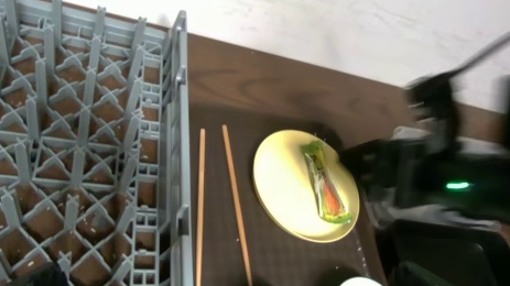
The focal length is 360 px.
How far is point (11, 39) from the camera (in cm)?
47.5
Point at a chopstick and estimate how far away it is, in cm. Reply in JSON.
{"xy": [227, 144], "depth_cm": 53.7}
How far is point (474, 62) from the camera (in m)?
0.741
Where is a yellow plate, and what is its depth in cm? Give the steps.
Pixel: (281, 176)
Edge pixels: (271, 134), (338, 239)
Size in the image = √((338 − 271)² + (239 − 134)²) = 125 px
Physical size ≈ 18.5 cm
Depth = focal length × physical size ÷ size in the image = 360 × 18.5 ÷ 125 = 53.3 cm
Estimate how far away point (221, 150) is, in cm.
53.0
